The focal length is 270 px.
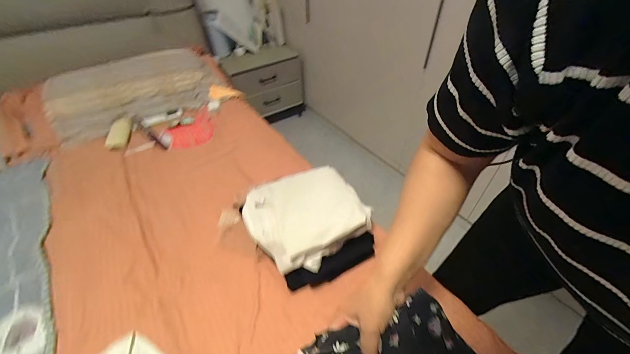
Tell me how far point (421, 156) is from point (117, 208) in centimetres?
88.8

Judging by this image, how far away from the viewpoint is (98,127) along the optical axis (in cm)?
113.6

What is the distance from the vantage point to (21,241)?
70.3cm

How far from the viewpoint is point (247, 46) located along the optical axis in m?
1.88

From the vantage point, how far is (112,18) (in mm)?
1559

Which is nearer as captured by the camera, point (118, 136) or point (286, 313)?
point (286, 313)

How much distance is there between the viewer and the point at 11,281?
65.5 centimetres

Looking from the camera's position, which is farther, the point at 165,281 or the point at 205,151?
the point at 205,151

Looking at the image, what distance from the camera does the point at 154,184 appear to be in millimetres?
896

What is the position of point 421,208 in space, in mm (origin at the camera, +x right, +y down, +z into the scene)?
(140, 41, 355)

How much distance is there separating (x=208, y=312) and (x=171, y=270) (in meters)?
0.17

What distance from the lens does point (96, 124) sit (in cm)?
113.0

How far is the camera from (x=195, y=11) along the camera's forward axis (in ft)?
5.24

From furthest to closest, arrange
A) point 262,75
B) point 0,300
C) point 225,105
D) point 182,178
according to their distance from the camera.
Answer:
point 262,75
point 225,105
point 182,178
point 0,300

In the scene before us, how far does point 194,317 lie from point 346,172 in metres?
1.13

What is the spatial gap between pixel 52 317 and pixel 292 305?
0.52m

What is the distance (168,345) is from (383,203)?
3.756ft

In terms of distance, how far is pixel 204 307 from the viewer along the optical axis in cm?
59.2

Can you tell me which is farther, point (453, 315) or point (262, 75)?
point (262, 75)

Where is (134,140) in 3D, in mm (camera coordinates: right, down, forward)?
(-700, -143, 1050)

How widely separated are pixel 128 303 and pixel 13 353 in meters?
0.21

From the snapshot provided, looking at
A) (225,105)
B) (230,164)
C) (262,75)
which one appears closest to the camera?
(230,164)

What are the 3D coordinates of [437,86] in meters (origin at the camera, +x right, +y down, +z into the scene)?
(0.522, -0.387, 1.156)
